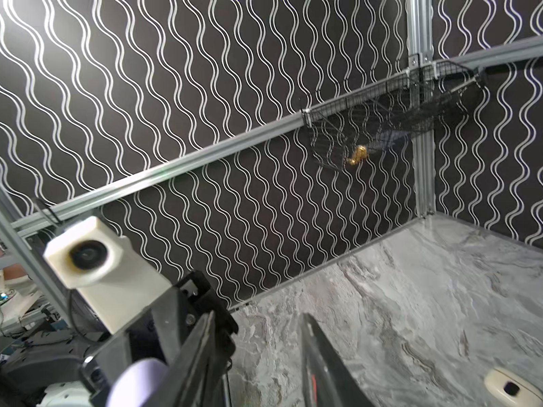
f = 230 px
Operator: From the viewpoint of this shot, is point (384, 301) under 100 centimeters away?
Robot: yes
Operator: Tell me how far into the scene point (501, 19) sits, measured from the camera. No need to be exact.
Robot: 48 centimeters
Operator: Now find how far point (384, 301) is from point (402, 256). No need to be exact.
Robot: 15 centimeters
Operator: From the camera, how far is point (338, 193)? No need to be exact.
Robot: 69 centimeters
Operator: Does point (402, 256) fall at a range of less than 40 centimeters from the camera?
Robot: no
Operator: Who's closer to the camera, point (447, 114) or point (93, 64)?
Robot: point (93, 64)
